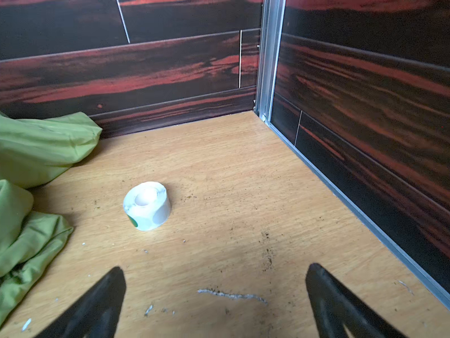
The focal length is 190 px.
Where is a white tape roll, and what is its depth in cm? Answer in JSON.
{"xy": [147, 204], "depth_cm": 22.7}
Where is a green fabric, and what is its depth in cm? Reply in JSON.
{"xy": [0, 155], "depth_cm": 24.6}
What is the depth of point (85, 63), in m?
0.349
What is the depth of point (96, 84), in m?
0.372
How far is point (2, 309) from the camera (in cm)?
17.0
